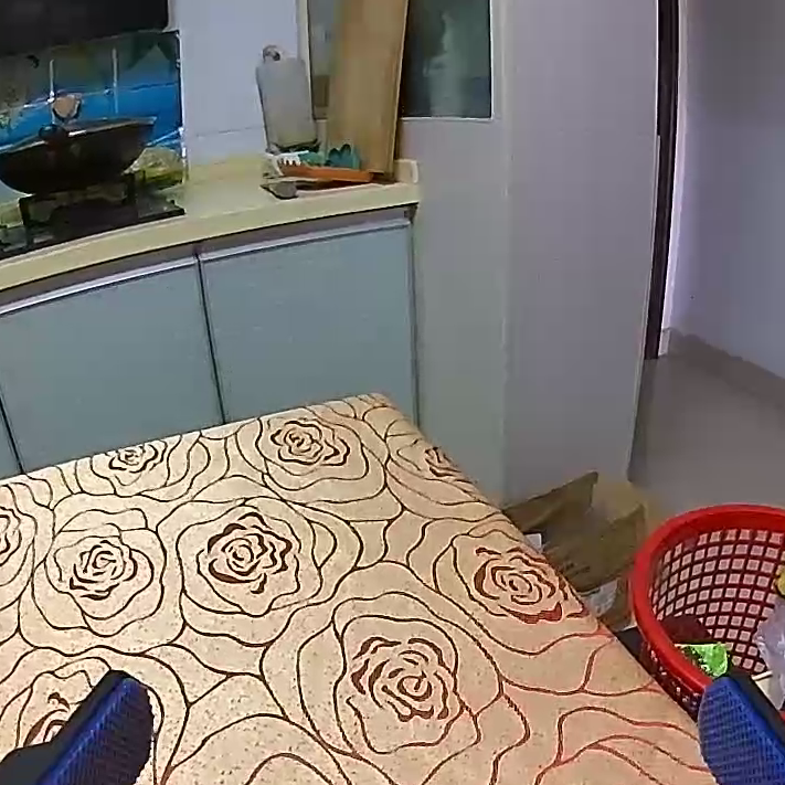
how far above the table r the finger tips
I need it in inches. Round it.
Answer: 6
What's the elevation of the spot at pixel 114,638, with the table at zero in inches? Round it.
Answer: 0
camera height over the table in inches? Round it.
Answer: 10
